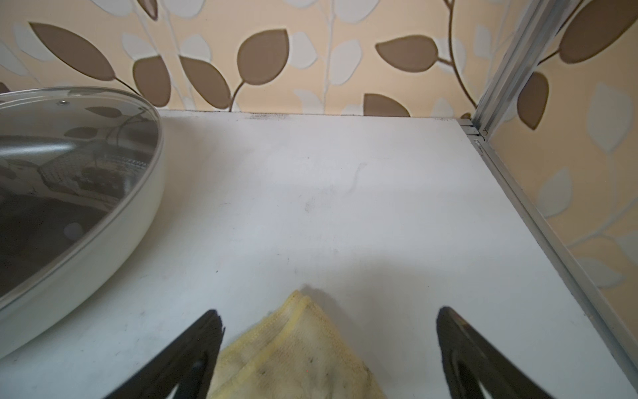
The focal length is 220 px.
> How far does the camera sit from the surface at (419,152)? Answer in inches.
14.1 in
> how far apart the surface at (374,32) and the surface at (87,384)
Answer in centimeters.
51.0 cm
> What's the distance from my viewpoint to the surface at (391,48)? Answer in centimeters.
38.5 cm
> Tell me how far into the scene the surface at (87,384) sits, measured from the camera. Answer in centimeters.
16.7 cm
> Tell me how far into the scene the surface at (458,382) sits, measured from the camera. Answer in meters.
0.083 m
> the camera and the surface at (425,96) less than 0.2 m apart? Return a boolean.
false
